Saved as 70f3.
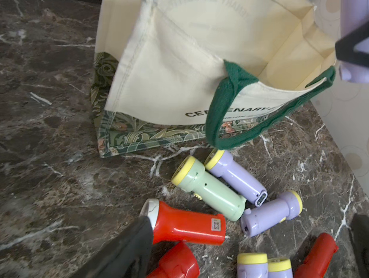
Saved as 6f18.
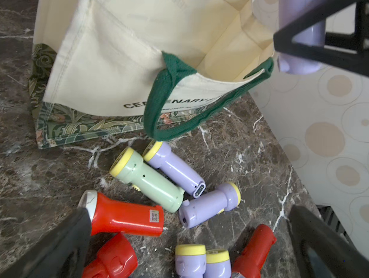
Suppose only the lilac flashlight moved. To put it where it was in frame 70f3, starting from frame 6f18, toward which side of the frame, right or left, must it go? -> right
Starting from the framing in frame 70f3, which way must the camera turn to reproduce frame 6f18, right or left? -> right
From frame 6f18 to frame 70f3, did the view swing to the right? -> no
